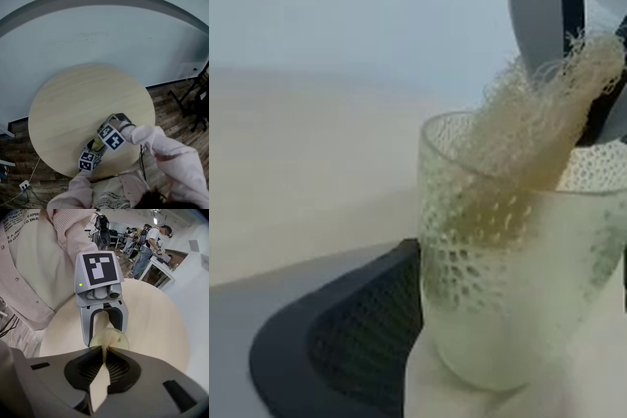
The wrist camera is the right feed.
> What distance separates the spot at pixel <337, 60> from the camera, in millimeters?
about 714 millimeters
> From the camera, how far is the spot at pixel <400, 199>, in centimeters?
about 25.4 centimeters
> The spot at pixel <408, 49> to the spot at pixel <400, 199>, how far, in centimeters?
about 69.7 centimeters
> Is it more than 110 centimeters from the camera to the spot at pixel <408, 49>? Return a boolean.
false
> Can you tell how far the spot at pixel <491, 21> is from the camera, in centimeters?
about 87.4 centimeters
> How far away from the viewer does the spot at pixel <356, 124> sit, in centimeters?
about 42.2 centimeters
